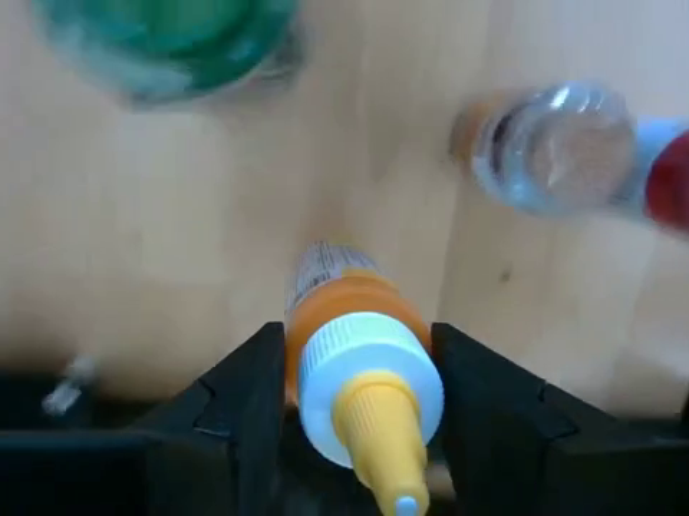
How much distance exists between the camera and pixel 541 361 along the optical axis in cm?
22.6

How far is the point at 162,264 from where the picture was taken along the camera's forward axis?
0.614 feet

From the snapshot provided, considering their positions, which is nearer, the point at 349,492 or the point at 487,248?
the point at 349,492

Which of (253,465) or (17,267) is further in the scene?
(17,267)

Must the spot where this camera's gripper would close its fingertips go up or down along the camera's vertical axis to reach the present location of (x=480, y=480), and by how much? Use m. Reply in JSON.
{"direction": "down", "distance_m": 0.017}

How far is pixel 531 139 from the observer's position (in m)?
0.137

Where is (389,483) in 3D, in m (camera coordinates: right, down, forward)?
(0.006, 0.032, 0.067)

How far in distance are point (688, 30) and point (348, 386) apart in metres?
0.204

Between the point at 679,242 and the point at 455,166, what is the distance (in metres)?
0.113

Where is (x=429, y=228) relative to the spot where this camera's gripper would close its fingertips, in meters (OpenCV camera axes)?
(0.033, -0.033, 0.089)

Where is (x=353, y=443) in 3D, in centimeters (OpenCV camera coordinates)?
(0.1, 3.1, 7.7)

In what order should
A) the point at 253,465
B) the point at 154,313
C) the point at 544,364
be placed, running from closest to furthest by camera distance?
the point at 253,465
the point at 154,313
the point at 544,364

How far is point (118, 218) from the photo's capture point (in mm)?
179

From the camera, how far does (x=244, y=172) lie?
0.594 feet

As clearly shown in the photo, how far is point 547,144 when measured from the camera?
0.438ft

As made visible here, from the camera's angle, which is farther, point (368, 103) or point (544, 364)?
point (544, 364)

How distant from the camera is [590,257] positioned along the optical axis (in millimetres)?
214

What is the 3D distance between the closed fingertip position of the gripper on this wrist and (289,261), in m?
0.090

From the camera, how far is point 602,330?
0.742 feet

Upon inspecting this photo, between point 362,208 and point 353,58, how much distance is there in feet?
0.188

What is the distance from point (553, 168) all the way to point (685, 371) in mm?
174

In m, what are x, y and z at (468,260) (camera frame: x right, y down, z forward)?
(0.053, 0.001, 0.206)

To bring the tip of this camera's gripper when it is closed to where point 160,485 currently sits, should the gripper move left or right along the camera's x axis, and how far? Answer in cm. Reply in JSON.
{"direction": "left", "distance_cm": 1.8}

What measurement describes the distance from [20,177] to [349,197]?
128 mm

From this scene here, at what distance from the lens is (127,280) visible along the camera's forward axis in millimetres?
187

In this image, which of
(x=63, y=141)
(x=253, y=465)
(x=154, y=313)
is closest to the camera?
(x=253, y=465)

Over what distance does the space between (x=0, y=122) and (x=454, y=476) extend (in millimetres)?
189
